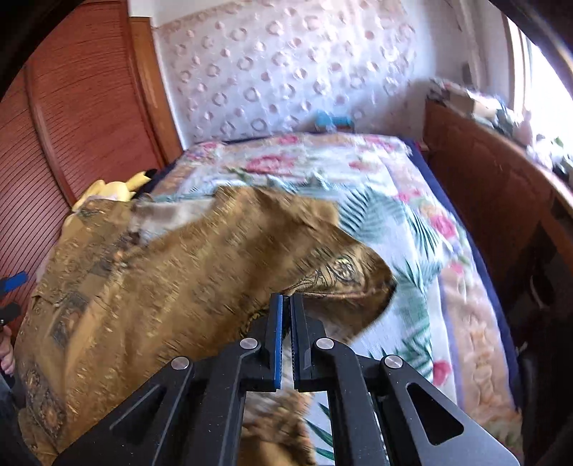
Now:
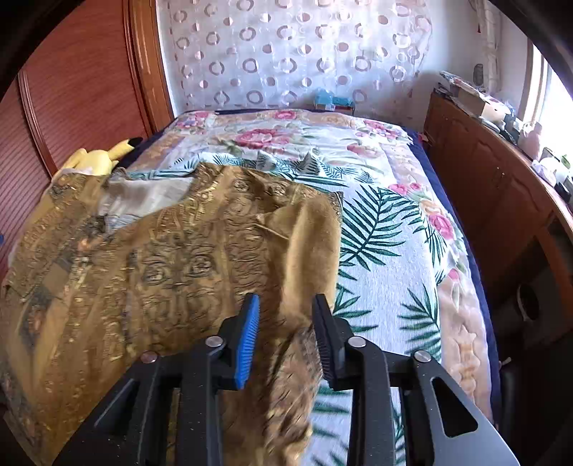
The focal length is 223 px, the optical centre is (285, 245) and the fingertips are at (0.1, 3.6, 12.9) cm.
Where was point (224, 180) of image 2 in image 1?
[240, 198]
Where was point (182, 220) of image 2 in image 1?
[208, 230]
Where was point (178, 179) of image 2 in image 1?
[200, 200]
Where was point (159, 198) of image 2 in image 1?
[186, 214]
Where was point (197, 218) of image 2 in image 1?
[220, 228]
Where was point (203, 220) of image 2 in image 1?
[225, 230]
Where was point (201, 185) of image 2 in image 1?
[221, 203]
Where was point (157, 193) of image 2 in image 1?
[184, 211]
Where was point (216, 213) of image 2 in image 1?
[235, 224]
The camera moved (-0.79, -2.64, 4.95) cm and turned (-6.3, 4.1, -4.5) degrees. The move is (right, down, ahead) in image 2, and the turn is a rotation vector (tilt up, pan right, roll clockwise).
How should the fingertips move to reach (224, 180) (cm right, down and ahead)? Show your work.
Same point in image 1: (240, 198)
Lens distortion: too large to triangulate
Depth by eye ≈ 20.1 cm
Right of the camera ≈ -5.8 cm
Down from the camera ≈ -6.2 cm
Offset = (right, down, depth) - fingertips = (-5.8, -6.2, 20.1) - (0.1, 3.6, 12.9) = (-5.9, -9.8, 7.2) cm
Between the fingers? no
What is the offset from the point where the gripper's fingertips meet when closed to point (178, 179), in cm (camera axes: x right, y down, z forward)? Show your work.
Same point in image 1: (200, 200)
Lens distortion: too large to triangulate
Depth by eye ≈ 21.1 cm
Right of the camera ≈ -11.4 cm
Down from the camera ≈ -7.0 cm
Offset = (right, down, depth) - fingertips = (-11.4, -7.0, 21.1) - (0.1, 3.6, 12.9) = (-11.5, -10.6, 8.2) cm
Between the fingers? no
